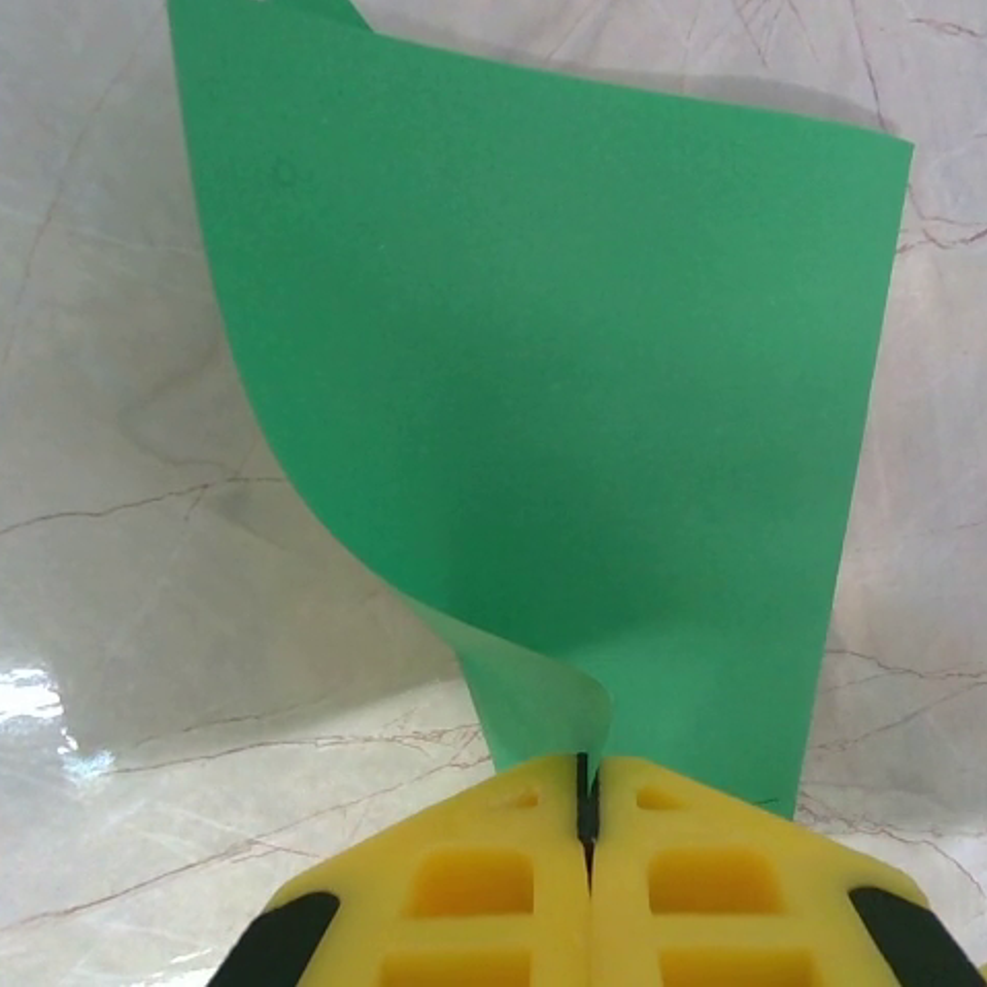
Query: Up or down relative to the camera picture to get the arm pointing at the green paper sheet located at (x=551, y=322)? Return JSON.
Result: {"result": "up"}
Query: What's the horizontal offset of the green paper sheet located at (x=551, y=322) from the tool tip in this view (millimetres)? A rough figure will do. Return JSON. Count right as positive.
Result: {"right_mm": -5}
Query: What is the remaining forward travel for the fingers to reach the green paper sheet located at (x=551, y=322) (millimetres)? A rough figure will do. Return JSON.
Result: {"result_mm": 28}
